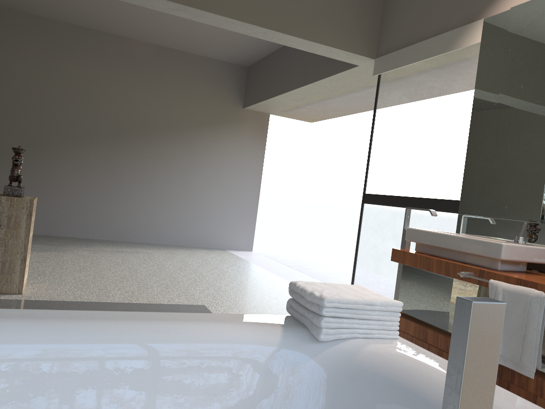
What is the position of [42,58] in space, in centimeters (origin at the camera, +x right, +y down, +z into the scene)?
(-318, -195, 653)

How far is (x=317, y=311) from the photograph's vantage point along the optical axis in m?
1.54

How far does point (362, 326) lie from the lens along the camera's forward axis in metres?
1.57

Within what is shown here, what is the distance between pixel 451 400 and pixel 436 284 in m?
2.59

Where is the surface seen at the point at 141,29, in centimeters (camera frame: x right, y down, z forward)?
(-179, -234, 648)

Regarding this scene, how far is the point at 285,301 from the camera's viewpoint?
4343 millimetres

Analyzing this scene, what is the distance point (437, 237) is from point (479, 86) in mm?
1125

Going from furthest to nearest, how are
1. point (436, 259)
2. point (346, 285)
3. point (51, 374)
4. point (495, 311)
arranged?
point (436, 259) > point (346, 285) > point (51, 374) > point (495, 311)

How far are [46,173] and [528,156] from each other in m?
6.07

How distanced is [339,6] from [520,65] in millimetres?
1826

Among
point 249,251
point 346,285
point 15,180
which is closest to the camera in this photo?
point 346,285

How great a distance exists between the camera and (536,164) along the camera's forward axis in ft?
8.79

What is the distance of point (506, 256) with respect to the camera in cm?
238

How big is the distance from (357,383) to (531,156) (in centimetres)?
195

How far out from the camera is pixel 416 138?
624 cm

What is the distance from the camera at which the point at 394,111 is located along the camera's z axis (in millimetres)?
6846

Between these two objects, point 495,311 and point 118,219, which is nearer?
point 495,311

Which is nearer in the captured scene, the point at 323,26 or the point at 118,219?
the point at 323,26

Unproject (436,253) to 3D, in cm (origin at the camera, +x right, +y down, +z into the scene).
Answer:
(99, 33, 284)

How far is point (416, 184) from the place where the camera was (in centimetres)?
617

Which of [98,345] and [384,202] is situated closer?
[98,345]

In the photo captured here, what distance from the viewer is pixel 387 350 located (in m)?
1.48

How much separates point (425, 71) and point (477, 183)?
698 centimetres
